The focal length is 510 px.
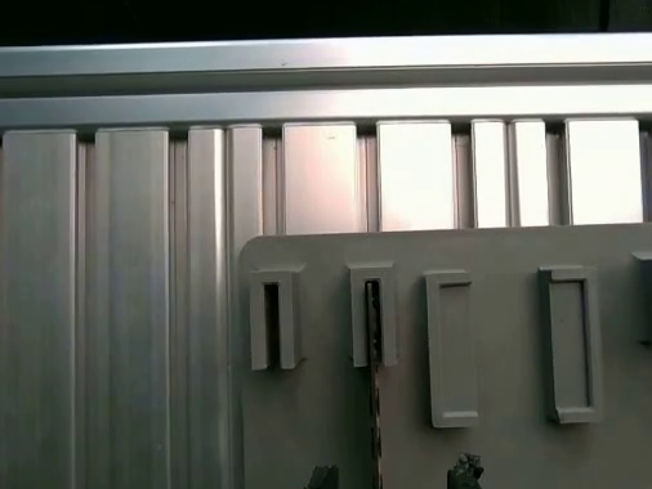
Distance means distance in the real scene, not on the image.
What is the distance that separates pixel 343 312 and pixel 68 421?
12.2 cm

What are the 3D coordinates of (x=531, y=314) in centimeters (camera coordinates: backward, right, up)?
(-19.9, 8.2, -2.8)

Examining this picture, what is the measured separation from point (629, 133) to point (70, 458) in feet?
0.882

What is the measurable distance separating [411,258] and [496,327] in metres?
0.044

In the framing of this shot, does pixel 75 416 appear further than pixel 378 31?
No

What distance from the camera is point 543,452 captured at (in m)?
0.196

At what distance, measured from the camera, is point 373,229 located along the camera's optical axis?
21.3cm

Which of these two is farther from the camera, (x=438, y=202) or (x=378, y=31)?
(x=378, y=31)

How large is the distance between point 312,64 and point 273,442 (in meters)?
0.155

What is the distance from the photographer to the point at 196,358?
0.689ft

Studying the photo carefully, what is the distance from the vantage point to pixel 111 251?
0.706ft

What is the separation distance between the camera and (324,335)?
0.203 m

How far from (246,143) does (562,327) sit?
14.6cm

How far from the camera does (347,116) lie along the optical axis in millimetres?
214

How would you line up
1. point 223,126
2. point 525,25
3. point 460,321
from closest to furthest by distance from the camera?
1. point 460,321
2. point 223,126
3. point 525,25

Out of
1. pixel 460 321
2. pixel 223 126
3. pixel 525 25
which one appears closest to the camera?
pixel 460 321

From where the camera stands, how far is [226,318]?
0.210m

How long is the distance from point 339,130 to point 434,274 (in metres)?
0.072

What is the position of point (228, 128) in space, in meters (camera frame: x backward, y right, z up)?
(-0.217, -0.041, 0.049)

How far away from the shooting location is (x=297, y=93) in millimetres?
216

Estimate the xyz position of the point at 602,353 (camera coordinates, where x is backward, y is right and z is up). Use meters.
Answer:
(-0.198, 0.111, -0.044)

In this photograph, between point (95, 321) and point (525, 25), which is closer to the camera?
point (95, 321)

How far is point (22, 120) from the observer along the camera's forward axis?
0.220 meters
